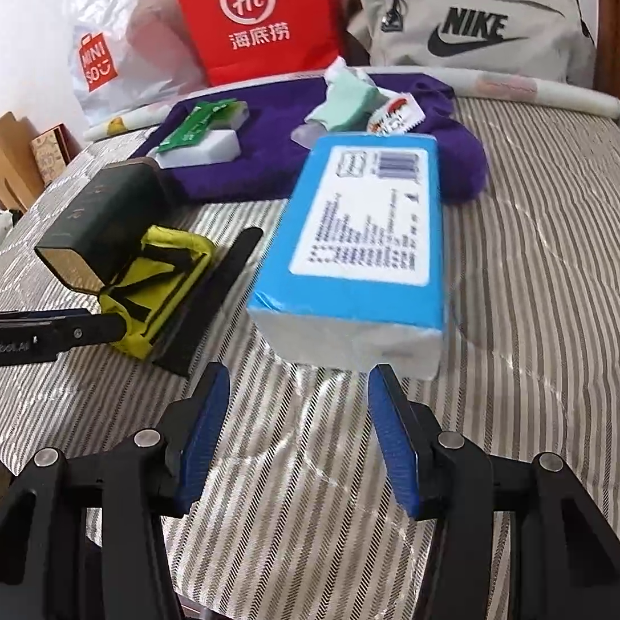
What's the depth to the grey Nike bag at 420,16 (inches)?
It's 13.4 in away.
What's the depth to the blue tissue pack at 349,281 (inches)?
It's 6.0 in away.
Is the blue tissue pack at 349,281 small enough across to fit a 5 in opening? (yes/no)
yes
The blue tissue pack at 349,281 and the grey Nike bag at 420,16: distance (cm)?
Straight line: 41.6 cm.
